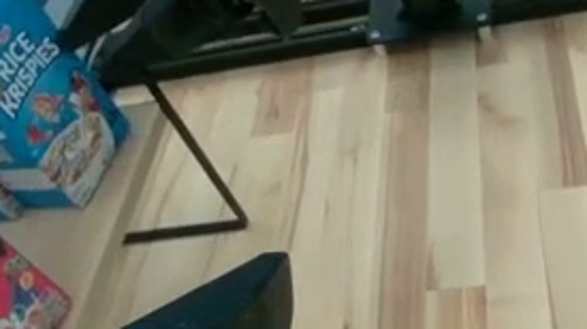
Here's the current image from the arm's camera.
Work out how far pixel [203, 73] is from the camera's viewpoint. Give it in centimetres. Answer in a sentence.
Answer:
I'd say 80.6 cm.
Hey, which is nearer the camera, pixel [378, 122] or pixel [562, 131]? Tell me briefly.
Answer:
Looks like pixel [562, 131].
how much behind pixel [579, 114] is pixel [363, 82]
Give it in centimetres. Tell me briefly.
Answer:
Something like 13.2 cm.
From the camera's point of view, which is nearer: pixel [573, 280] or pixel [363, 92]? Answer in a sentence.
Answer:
Pixel [573, 280] is nearer the lens.
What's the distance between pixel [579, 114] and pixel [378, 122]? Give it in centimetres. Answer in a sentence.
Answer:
It's about 18.4 cm.
